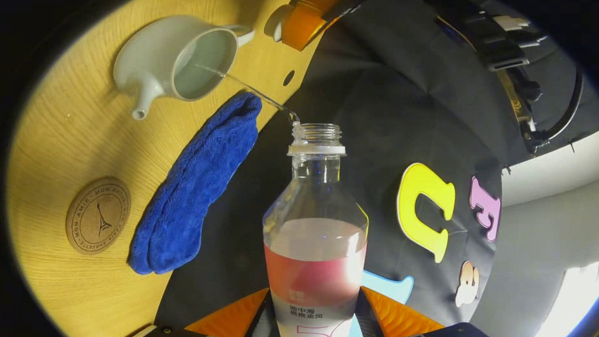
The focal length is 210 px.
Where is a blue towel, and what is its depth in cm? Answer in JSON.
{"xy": [169, 228], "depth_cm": 25.5}
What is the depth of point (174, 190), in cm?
23.5
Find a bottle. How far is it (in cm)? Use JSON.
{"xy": [315, 220], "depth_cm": 9.3}
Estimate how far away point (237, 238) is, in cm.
45.6
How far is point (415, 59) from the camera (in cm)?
52.8
